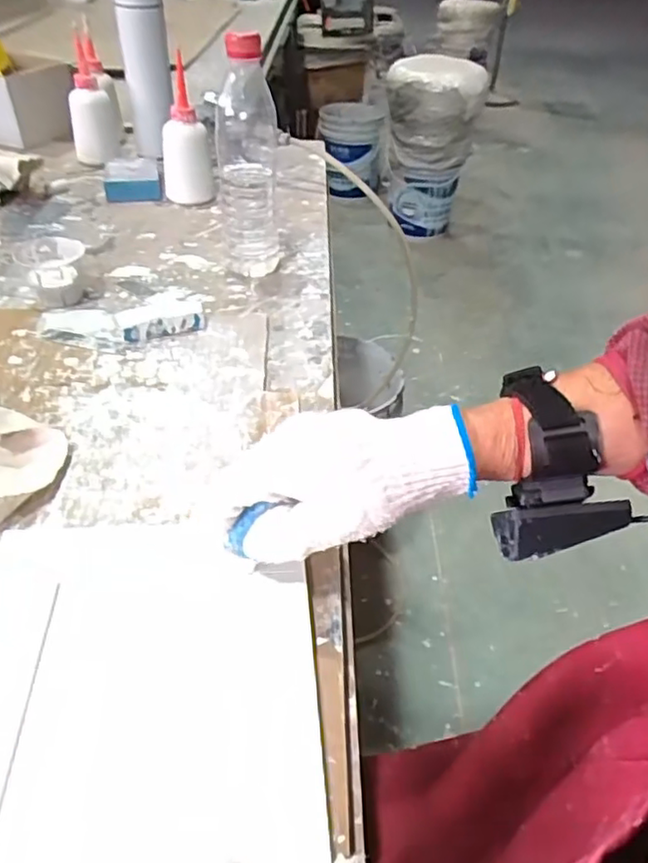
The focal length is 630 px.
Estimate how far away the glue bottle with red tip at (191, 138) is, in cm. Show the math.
Opposite edges: (177, 50), (199, 205)
True size ≈ 19.5 cm
Size in the image = √((199 - 177)² + (205 - 50)²) = 157 px
Distance from the camera = focal length × true size / size in the image = 630 × 19.5 / 157 = 78.2 cm
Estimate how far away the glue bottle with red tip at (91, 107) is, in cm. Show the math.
Opposite edges: (77, 31), (96, 167)
True size ≈ 19.3 cm
Size in the image = √((96 - 77)² + (167 - 31)²) = 137 px
Distance from the camera = focal length × true size / size in the image = 630 × 19.3 / 137 = 88.8 cm
